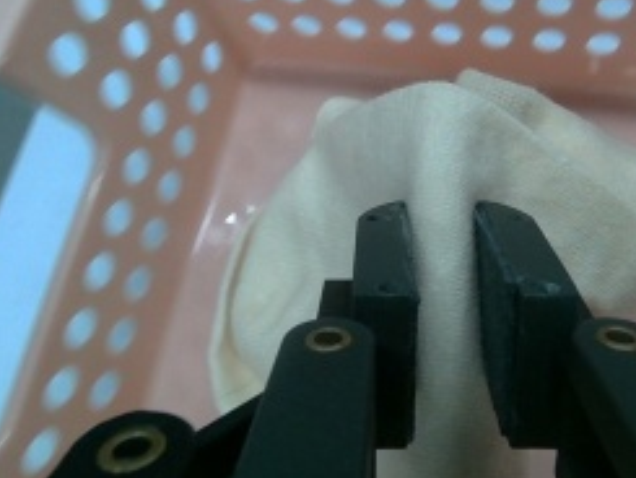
The spot at (x=177, y=55) has a depth from the camera of 6.7 inches.
The distance from the cream cloth at (x=574, y=209) to the spot at (x=587, y=461) is 2.4 inches.
Relative to the camera, the cream cloth at (x=574, y=209) sits at a depth of 4.4 inches.
Going straight from the spot at (x=447, y=435) to the spot at (x=110, y=258) covers 4.2 inches.
